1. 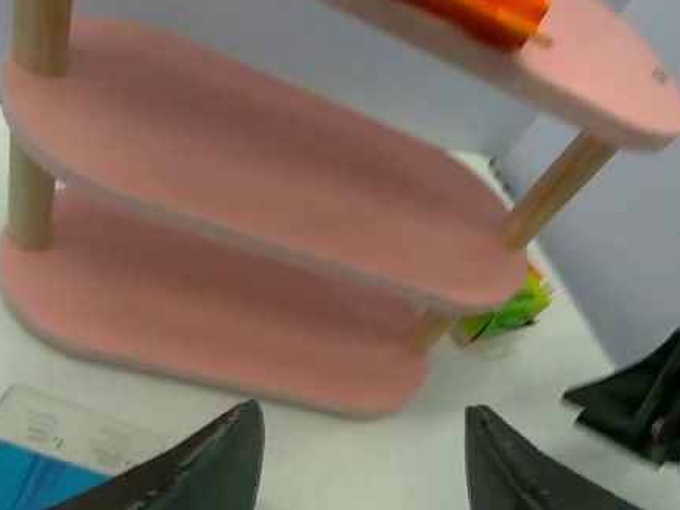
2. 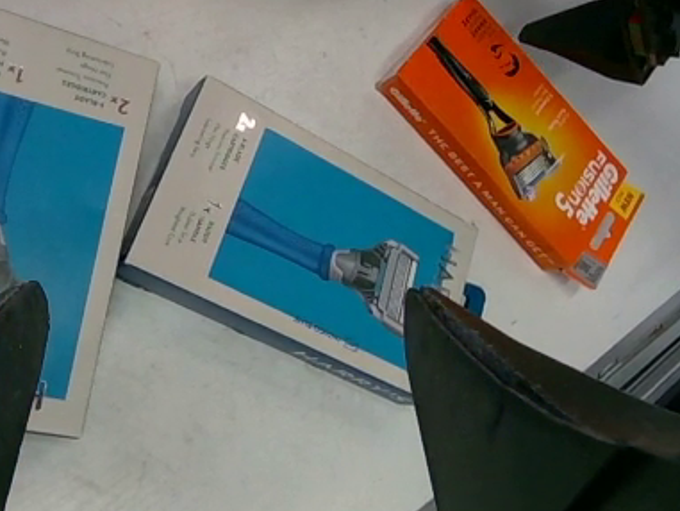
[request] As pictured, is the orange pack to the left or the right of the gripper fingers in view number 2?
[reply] right
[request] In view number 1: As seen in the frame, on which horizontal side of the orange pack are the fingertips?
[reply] left
